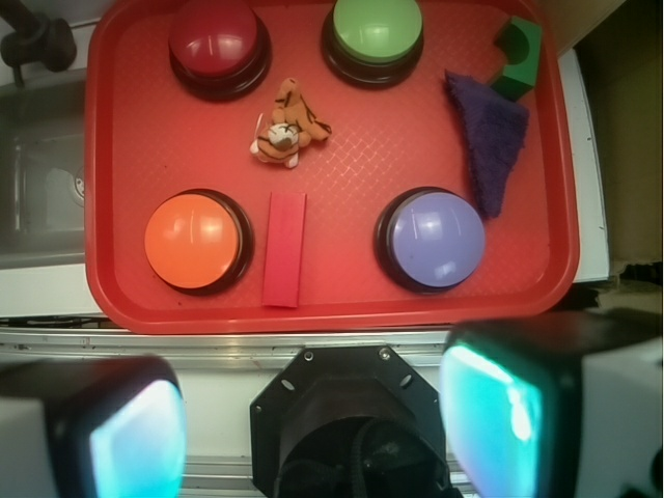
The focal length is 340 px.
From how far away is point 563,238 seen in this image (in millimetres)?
283

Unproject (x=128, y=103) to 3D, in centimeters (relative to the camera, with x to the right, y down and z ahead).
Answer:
(-16.6, -13.4, 29.3)

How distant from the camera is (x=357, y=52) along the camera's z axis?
27.0 centimetres

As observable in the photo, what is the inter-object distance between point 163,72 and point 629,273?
0.454 meters

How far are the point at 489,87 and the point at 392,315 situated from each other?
20.9 centimetres

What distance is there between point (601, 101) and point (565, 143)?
0.073 metres

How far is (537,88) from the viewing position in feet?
0.958

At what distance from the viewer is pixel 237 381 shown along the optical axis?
283 mm

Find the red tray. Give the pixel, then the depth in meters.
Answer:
(115,300), 0.280 meters

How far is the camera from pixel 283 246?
0.281 metres

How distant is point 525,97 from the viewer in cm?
29.4

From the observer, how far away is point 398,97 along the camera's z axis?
0.294 meters

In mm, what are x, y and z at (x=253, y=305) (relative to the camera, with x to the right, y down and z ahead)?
(-52, 43, 287)

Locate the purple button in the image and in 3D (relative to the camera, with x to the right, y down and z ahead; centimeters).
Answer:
[436,236], at (9.1, -1.4, 25.7)

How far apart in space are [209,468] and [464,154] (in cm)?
34.7

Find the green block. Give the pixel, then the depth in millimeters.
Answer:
(518, 57), 281 millimeters

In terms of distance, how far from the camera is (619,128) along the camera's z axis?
0.917 feet
